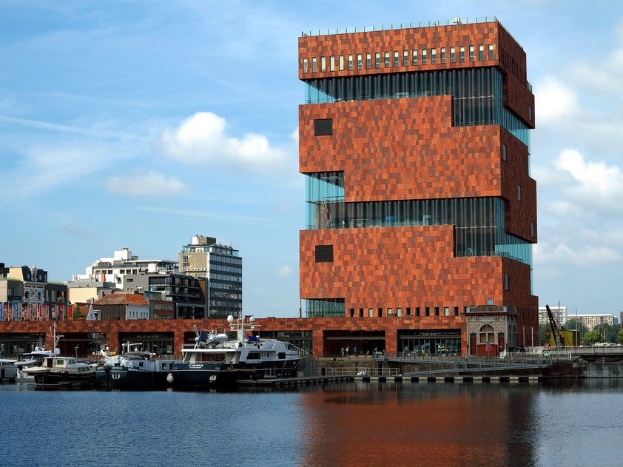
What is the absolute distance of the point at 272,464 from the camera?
78.1 meters

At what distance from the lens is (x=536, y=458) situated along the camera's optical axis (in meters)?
79.8

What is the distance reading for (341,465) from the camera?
77.1m

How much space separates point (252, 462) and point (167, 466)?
6613 mm

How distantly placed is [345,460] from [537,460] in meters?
15.0

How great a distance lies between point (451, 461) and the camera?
78000mm

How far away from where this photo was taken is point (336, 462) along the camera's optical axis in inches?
3078

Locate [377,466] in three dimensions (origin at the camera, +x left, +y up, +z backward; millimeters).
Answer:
(-5005, -17614, -76312)

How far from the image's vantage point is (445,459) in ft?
260

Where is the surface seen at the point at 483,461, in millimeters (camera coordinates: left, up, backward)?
(-13225, -17519, -77625)

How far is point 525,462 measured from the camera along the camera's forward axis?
77.5 meters

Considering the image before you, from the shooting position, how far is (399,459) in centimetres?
7919

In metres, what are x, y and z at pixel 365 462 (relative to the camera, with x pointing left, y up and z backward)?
(-4.20, -17.70, -77.94)

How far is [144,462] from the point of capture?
262 ft
